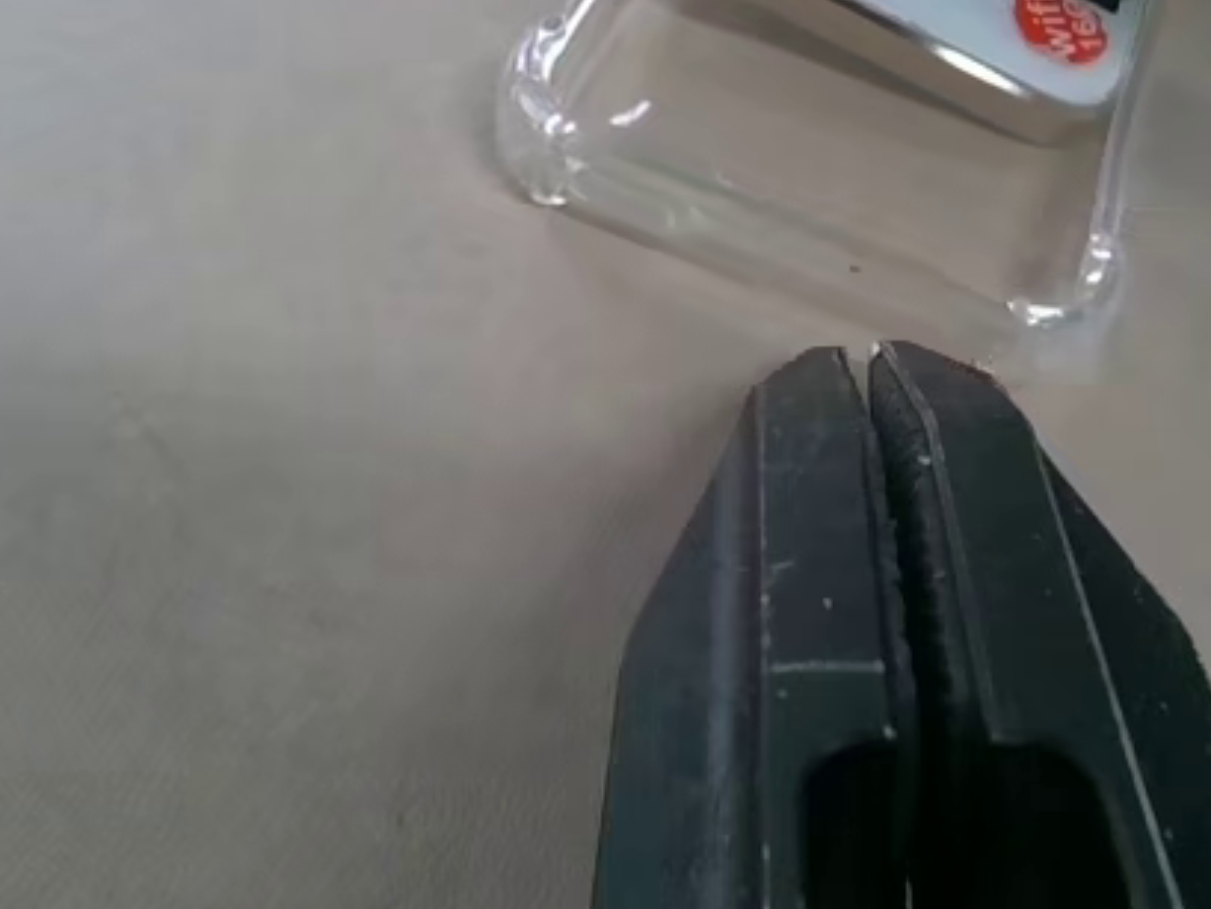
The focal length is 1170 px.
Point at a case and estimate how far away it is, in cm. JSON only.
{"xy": [679, 116], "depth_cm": 12.0}
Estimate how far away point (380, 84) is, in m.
0.113
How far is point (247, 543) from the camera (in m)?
0.089
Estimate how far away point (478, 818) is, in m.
0.083
